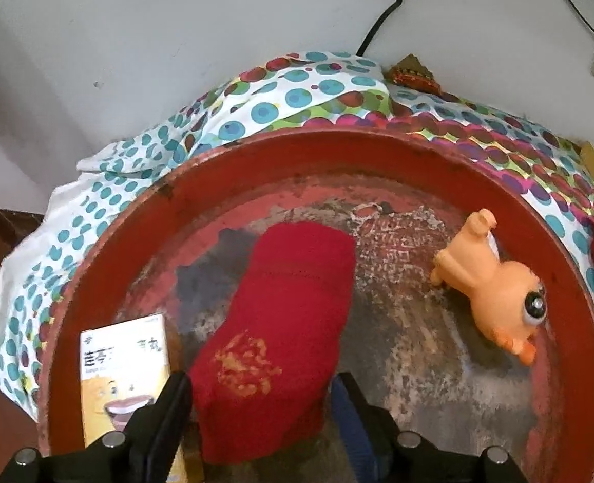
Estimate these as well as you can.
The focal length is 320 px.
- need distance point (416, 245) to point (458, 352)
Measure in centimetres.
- approx. 7.2 centimetres
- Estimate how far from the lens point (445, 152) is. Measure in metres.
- approx. 0.194 metres
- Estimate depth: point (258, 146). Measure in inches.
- approx. 8.0 inches
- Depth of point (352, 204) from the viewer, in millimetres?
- approx. 214 millimetres
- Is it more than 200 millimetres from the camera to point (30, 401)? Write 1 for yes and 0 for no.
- 1
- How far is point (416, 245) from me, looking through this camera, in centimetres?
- approx. 19.4 centimetres
